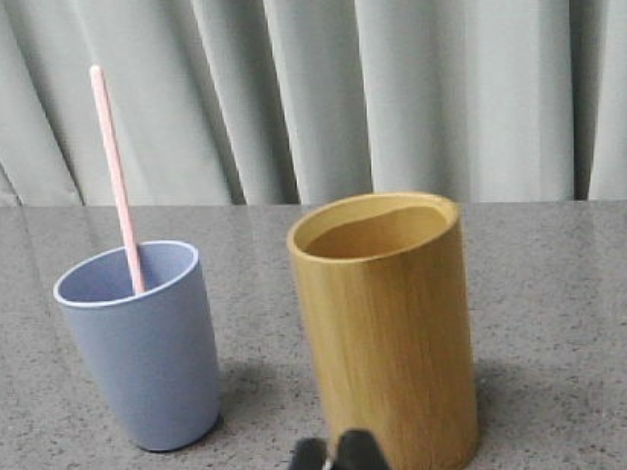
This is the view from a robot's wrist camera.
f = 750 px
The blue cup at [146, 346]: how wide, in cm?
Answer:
6.9cm
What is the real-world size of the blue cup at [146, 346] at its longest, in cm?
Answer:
11.9cm
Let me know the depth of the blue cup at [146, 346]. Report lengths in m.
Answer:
0.386m
